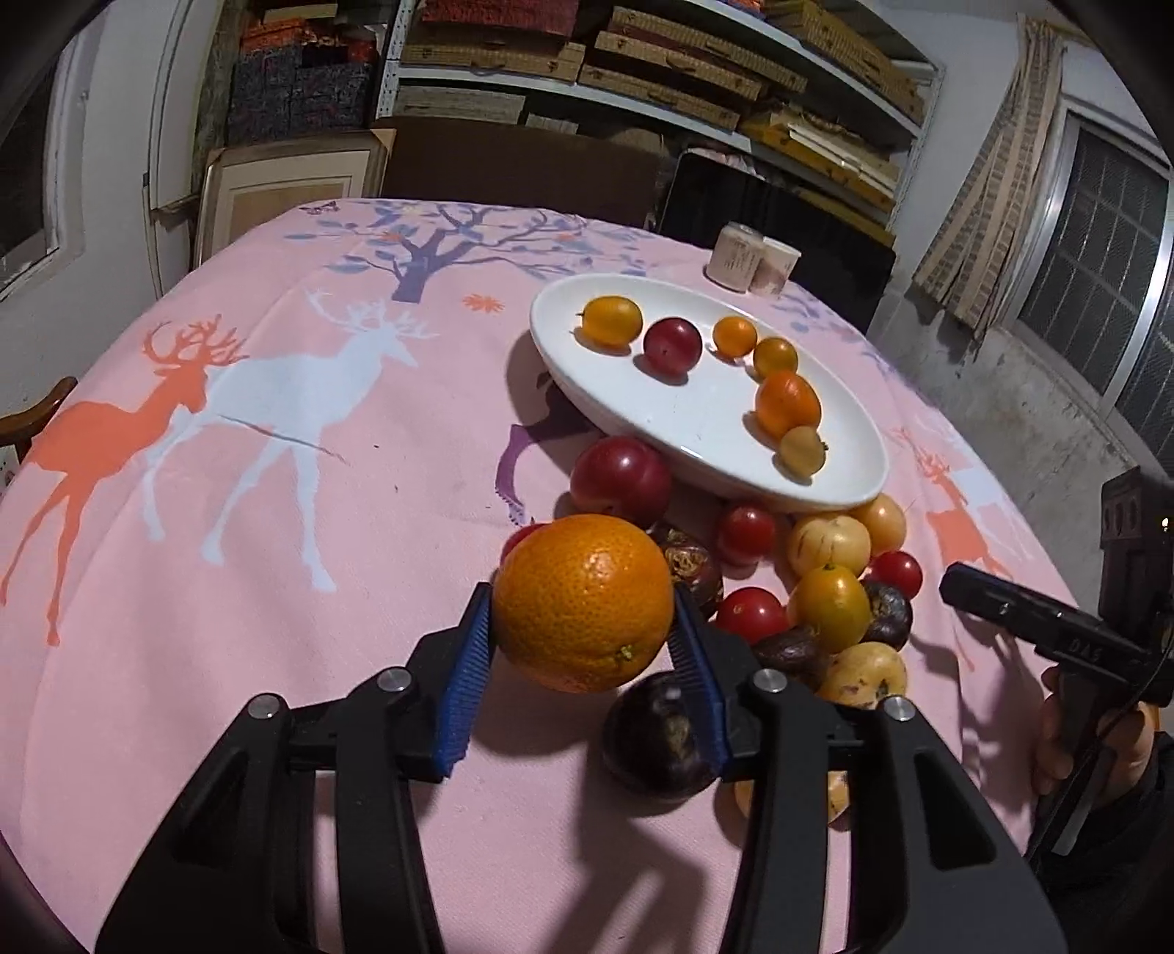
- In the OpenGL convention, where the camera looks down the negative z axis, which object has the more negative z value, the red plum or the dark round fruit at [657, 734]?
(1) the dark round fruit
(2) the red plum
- (2) the red plum
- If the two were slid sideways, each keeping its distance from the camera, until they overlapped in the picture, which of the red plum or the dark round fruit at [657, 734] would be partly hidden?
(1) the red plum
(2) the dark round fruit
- (1) the red plum
